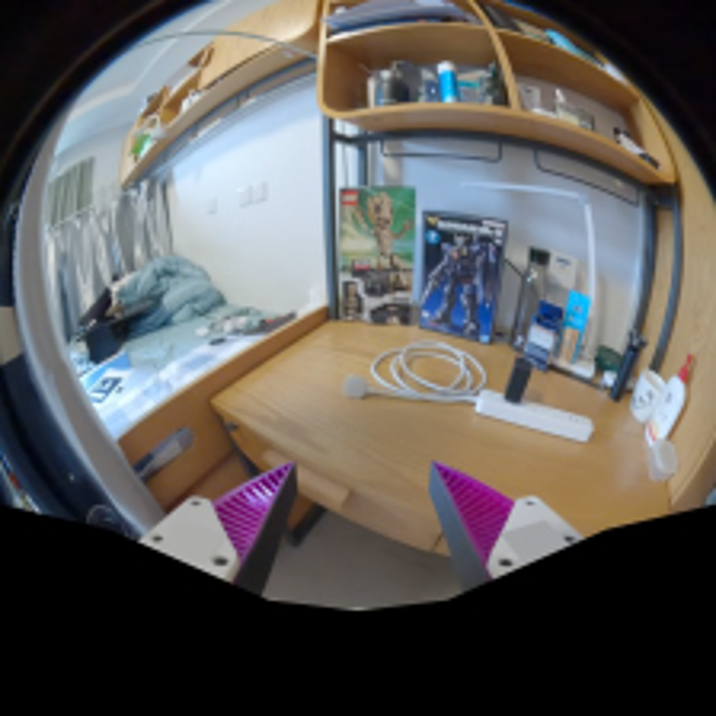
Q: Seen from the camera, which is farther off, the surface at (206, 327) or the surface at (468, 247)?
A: the surface at (206, 327)
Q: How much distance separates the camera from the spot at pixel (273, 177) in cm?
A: roughly 91 centimetres
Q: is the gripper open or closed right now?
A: The gripper is open, with a wide gap between its two fingers.
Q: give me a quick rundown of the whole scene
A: A wooden desk with shelves above it stands next to a bed with rumpled bedding, seen through a fisheye lens. Two boxes with figures on the front stand at the back of the desk, and a white power strip with a coiled cable lies on top. Two gripper fingers with purple inner faces reach in from the bottom.
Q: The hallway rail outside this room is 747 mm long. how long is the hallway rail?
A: 747 mm
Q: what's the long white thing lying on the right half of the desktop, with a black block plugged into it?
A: a power strip
